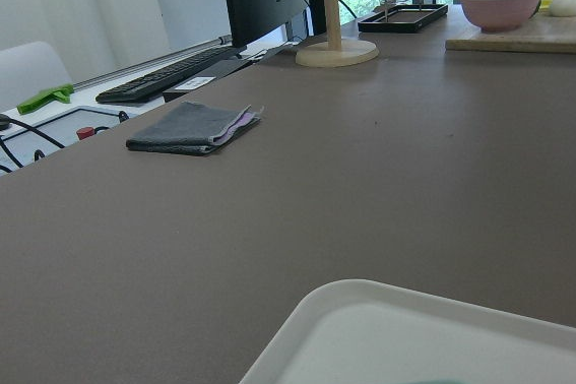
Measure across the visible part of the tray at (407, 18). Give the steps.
True span ~ 17.0 cm
Edge pixels: (360, 20), (439, 18)
Span in pixels = sqrt((439 - 360)**2 + (20 - 18)**2) = 79 px
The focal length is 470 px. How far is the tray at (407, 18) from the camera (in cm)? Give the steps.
Depth = focal length * true span / span in pixels = 470 * 17.0 / 79 = 101.1 cm
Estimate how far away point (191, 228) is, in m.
0.390
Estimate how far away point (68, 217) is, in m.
0.427
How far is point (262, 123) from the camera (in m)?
0.590
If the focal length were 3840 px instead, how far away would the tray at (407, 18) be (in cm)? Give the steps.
Depth = focal length * true span / span in pixels = 3840 * 17.0 / 79 = 826.3 cm
